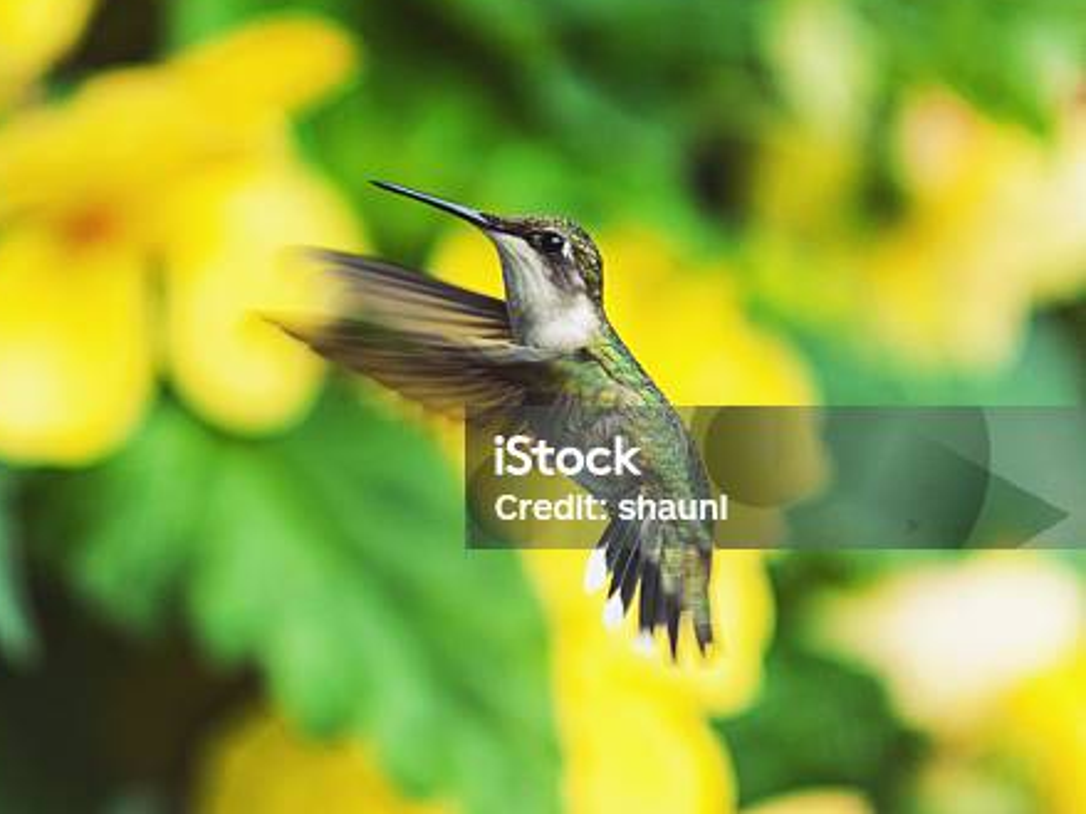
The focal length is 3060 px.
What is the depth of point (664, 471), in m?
0.423
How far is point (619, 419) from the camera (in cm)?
41.9
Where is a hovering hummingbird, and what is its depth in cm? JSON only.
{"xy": [547, 374], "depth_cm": 41.5}
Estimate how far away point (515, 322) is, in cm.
41.9
